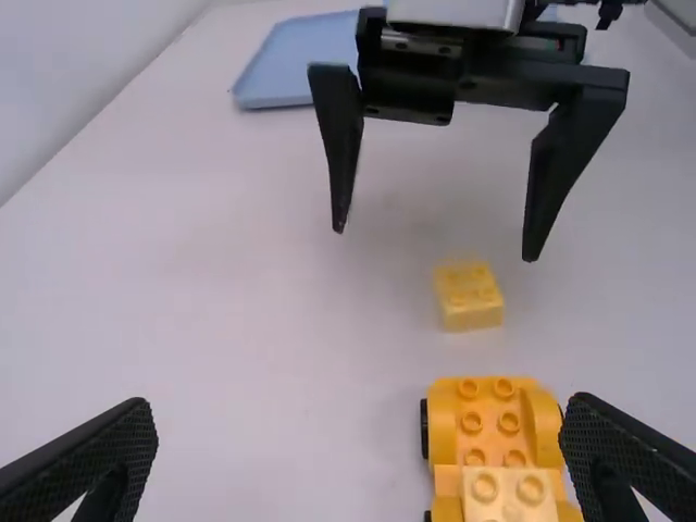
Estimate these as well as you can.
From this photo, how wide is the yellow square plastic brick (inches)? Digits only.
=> 1.3
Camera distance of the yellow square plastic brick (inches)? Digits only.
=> 9.3
